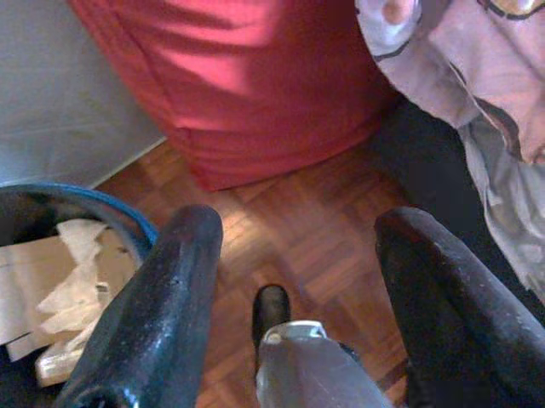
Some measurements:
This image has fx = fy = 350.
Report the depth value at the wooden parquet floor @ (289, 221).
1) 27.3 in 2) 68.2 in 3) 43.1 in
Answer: 1
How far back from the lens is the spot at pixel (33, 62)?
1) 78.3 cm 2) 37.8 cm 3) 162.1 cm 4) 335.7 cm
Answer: 2
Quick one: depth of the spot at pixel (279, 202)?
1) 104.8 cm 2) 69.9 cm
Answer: 2
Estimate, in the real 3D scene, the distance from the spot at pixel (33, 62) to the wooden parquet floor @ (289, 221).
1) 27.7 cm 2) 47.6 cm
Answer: 2
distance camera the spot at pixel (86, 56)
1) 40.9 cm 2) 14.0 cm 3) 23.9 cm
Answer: 1
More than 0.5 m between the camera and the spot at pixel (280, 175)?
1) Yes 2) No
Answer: 1
